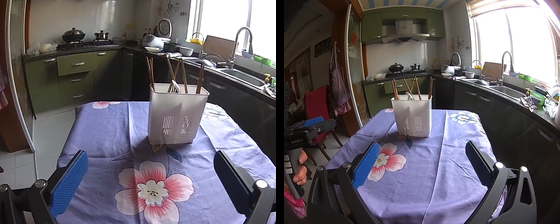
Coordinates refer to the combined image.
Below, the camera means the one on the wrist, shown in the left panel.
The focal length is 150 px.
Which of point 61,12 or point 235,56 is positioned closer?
point 235,56

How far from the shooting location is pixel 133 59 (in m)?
1.733

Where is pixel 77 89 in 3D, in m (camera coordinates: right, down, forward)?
(-0.772, -0.286, 1.840)

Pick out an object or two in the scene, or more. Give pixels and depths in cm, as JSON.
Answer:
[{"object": "purple flowered tablecloth", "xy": [107, 136], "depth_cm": 44.0}]

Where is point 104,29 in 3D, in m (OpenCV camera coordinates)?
(-0.554, -1.308, 2.150)

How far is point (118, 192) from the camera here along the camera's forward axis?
0.282 m

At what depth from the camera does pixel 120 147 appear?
0.400 m

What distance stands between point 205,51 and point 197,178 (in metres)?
1.499

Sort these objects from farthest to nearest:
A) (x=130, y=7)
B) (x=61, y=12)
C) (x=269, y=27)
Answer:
(x=130, y=7)
(x=61, y=12)
(x=269, y=27)

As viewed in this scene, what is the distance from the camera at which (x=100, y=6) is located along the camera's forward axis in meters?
1.906

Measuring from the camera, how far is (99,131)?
0.456m

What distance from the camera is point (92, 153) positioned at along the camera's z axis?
1.226 ft

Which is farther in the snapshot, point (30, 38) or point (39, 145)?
point (30, 38)

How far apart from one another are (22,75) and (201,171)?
1764 millimetres

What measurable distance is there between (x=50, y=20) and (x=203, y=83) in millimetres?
2131

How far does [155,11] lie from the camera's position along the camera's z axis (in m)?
1.935

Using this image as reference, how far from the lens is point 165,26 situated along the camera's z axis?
1.698 metres

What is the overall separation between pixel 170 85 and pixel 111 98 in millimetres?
1873
